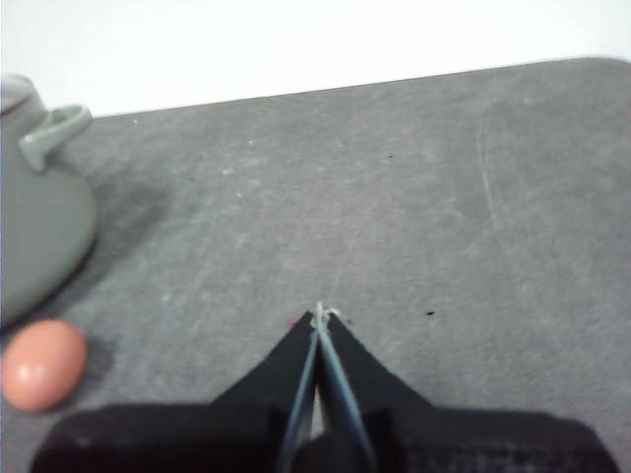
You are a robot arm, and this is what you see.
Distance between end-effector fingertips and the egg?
20.1 centimetres.

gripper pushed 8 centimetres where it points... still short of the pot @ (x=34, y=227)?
Yes.

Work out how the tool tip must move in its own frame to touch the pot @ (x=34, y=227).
19.9 centimetres left, 3.4 centimetres down, 17.4 centimetres forward.

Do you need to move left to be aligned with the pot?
Yes.

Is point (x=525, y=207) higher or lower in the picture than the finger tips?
Higher.

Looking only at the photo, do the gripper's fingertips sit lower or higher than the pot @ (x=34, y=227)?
Lower.

